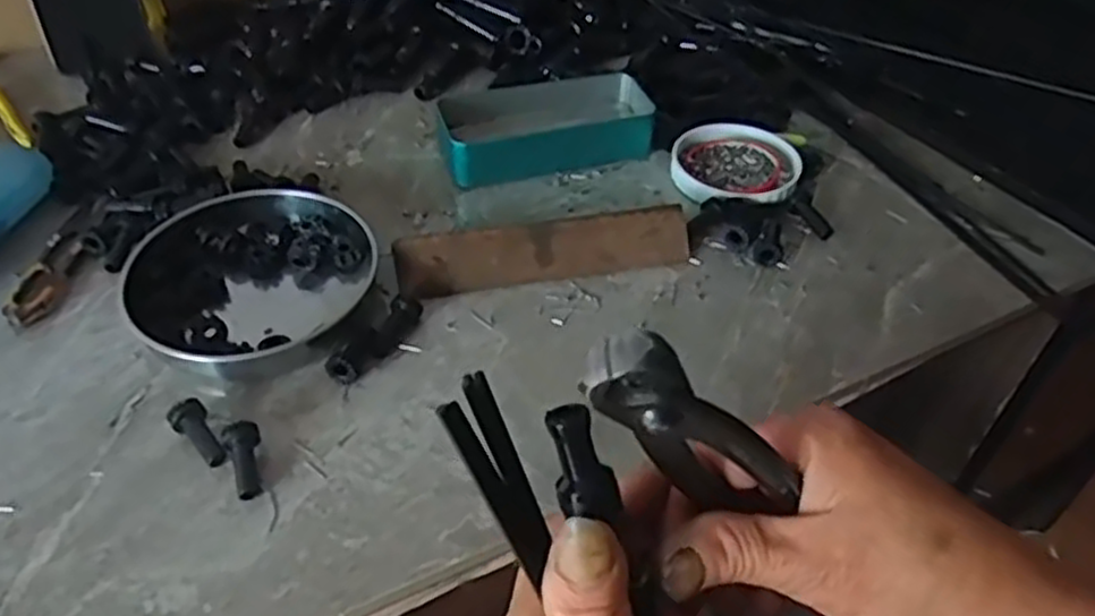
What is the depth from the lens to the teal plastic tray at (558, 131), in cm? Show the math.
Opposite edges: (439, 145), (654, 106)
True span across the view: about 15.9 cm
Apparent span = sqrt((654 - 439)^2 + (145 - 106)^2) = 219 px
Focal length: about 830 px
Depth = focal length * true span / apparent span = 830 * 15.9 / 219 = 60.3 cm
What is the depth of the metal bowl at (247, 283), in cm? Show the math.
Opposite edges: (119, 280), (375, 280)
True span across the view: about 15.0 cm
Apparent span = 375 - 119 = 256 px
Depth = focal length * true span / apparent span = 830 * 15.0 / 256 = 48.6 cm
